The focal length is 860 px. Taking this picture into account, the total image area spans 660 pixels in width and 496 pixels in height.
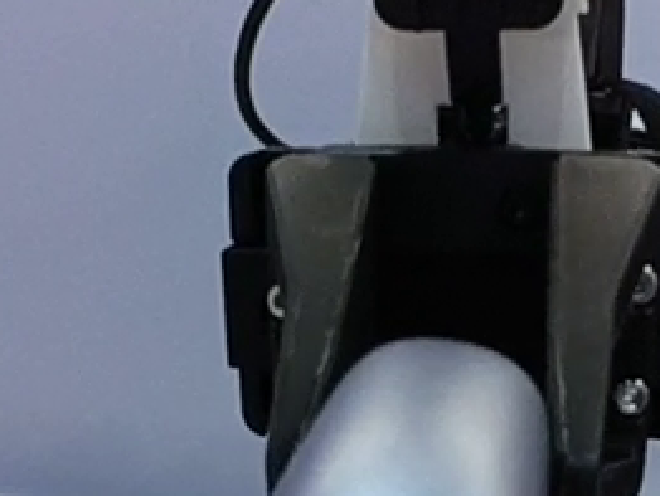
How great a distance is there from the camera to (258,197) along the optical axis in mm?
179

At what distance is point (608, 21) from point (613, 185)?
0.13 m

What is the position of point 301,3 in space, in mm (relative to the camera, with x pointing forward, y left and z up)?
(745, 28, 217)

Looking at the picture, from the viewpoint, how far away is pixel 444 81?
0.554 feet

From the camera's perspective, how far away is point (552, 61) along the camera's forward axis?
170 mm

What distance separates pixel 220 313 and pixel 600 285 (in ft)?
2.33

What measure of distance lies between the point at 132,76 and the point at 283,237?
2.228 ft

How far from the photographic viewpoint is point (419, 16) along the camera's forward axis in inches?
5.99

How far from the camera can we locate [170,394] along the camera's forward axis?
0.83 meters

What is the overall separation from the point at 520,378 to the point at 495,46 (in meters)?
0.09

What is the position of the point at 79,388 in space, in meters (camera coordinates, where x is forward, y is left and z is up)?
(0.842, 0.257, -0.140)

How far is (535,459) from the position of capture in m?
0.08

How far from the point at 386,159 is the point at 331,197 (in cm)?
2.2

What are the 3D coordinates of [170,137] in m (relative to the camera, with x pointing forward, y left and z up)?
(0.781, 0.148, 0.103)

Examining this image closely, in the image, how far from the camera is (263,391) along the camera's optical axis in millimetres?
188

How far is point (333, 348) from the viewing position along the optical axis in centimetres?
11.5

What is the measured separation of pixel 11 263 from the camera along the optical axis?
82.4cm

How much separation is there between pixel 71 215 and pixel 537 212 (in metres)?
0.71
